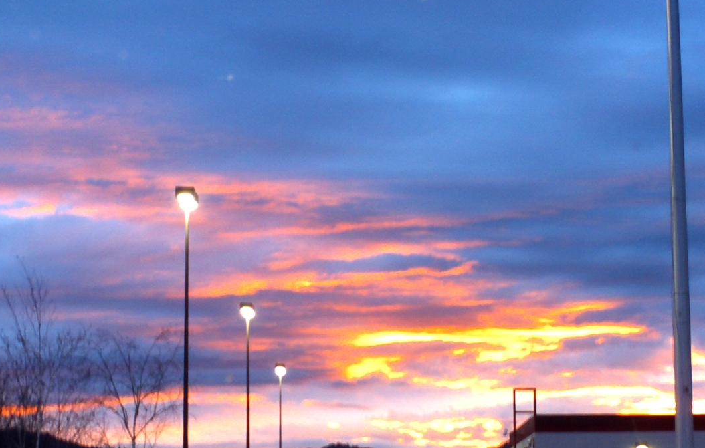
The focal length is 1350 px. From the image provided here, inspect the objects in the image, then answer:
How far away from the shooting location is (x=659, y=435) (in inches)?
2186

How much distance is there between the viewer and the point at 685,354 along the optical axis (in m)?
21.4

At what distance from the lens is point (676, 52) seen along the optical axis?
73.0 ft

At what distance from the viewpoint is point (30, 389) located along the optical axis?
45.0 m

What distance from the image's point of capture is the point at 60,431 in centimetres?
4557
